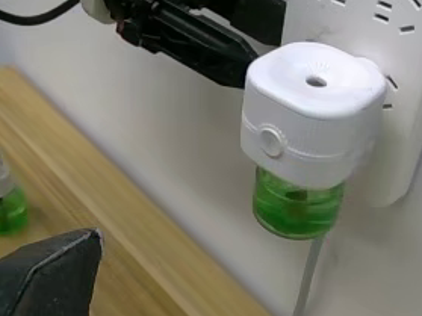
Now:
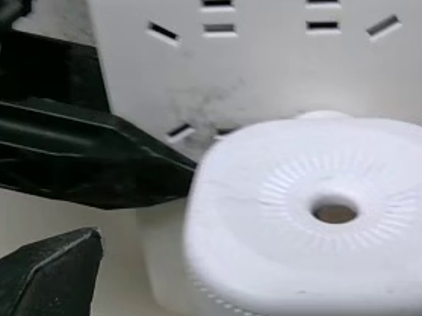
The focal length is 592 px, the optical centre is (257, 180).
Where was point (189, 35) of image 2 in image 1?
out of view
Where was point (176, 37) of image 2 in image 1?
out of view
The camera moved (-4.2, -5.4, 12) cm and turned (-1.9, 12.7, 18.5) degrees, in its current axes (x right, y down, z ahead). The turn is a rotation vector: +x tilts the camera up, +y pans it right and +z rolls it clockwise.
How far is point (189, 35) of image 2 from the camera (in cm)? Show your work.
Match in image 1: out of view, so can't triangulate
Estimated depth ≈ 13.8 cm
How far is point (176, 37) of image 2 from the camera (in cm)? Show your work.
Match in image 1: out of view, so can't triangulate
Estimated depth ≈ 14.1 cm
